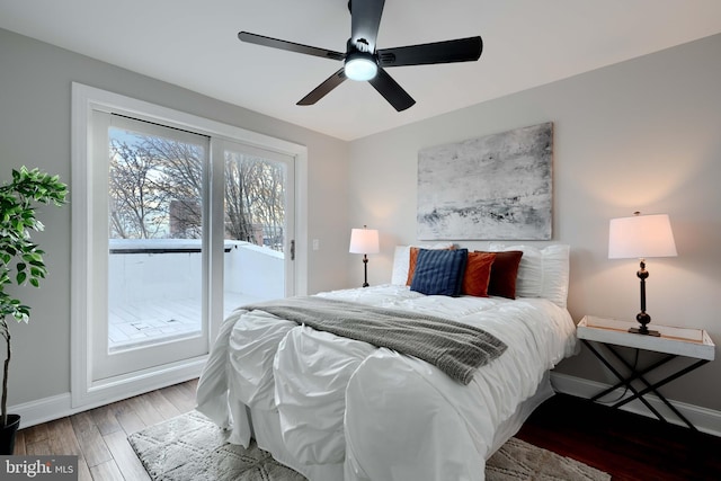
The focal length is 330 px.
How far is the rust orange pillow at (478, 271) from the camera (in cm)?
247.5
